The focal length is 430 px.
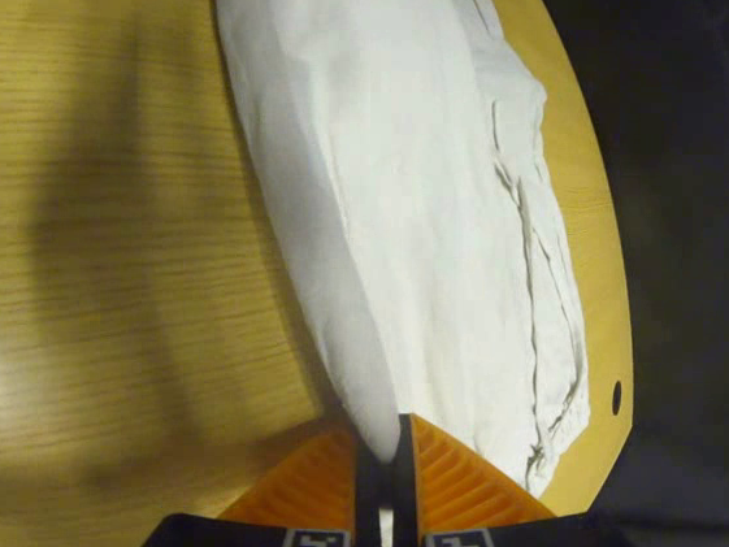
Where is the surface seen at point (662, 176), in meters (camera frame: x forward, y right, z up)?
(0.495, 0.450, 0.156)

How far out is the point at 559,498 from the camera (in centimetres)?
31.9

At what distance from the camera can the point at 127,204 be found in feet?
0.34

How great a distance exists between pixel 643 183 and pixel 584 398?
0.43m

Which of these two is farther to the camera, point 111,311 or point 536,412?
point 536,412

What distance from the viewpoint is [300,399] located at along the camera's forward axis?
0.14 meters

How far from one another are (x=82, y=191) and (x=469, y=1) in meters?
0.35

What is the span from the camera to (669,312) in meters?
0.53

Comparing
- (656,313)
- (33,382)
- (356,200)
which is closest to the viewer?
(33,382)

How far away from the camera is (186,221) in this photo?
0.377 feet

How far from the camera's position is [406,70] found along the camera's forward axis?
17.7 cm

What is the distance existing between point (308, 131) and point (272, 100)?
18 mm

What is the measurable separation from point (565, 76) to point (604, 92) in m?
0.10

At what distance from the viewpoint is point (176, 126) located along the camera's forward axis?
0.11 meters

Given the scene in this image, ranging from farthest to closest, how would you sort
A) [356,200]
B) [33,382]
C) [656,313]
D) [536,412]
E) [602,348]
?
1. [656,313]
2. [602,348]
3. [536,412]
4. [356,200]
5. [33,382]

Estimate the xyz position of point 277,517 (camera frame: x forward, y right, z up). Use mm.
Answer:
(77, -19, -62)

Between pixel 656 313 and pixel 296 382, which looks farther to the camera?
pixel 656 313

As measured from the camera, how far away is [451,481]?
9.5 cm

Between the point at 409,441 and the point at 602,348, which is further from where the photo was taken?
the point at 602,348

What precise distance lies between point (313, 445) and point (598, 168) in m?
0.59

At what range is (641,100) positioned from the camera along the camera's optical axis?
48.3cm

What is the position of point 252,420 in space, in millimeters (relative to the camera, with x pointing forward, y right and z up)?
(122, -35, -53)

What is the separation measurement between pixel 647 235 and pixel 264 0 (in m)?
0.64
